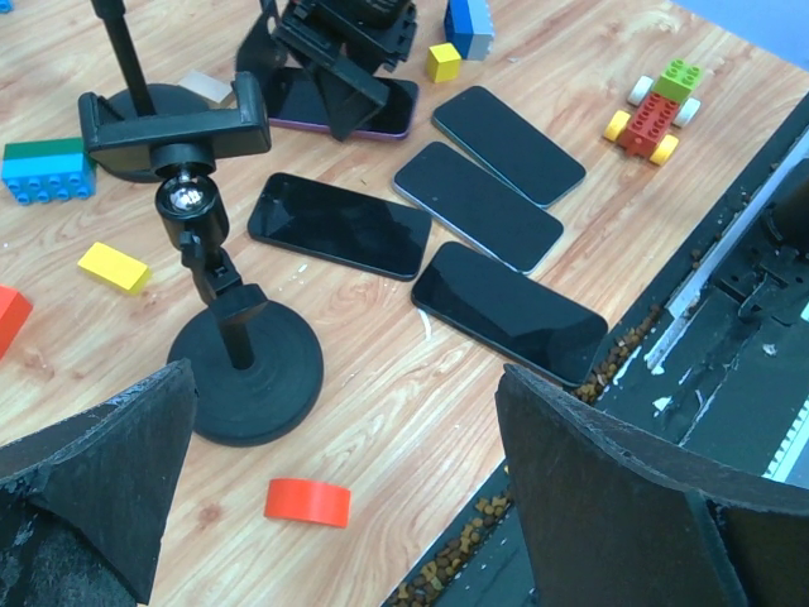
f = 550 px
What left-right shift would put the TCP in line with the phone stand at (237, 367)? Left by 0.077 meters
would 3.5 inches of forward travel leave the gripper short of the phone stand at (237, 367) Yep
